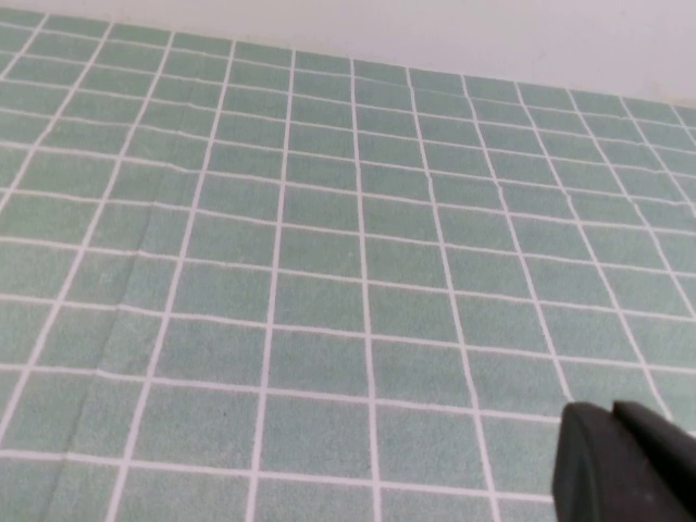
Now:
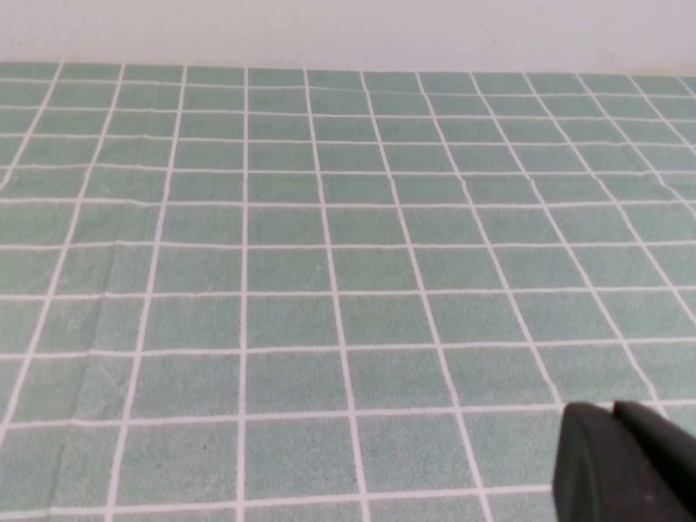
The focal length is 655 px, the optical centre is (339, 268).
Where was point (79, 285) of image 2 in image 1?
[114, 240]
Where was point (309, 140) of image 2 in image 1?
[350, 129]
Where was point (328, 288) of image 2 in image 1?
[359, 276]
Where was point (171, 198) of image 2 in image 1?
[210, 167]
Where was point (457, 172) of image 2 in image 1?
[494, 178]
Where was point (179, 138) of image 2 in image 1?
[223, 111]
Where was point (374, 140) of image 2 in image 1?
[415, 137]
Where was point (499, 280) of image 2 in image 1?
[528, 289]
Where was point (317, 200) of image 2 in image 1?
[353, 188]
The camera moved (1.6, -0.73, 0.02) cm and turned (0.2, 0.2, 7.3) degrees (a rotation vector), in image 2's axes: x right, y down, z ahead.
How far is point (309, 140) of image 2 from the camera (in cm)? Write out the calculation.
Match in image 1: (350, 129)
Lens distortion: small
Without the rotation = (350, 129) rotated by (-0.2, -0.2, -7.3) degrees = (330, 131)
Disparity in x = 330 - 309 = 21 px
Pixels from centre = 330 - 339 = -9 px
Depth = (focal length · move right - pixels from centre · move ahead) / disparity = (655 · 1.6 - (-9) · 0.02) / 21 = (1048 - (-0.18)) / 21 = 1048.18 / 21 = 49.9 cm
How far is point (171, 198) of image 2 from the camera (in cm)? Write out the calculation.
Match in image 1: (210, 167)
Lens distortion: small
Without the rotation = (210, 167) rotated by (-0.2, -0.2, -7.3) degrees = (196, 187)
Disparity in x = 196 - 171 = 25 px
Pixels from centre = 196 - 339 = -143 px
Depth = (focal length · move right - pixels from centre · move ahead) / disparity = (655 · 1.6 - (-143) · 0.02) / 25 = (1048 - (-2.86)) / 25 = 1050.86 / 25 = 42.0 cm
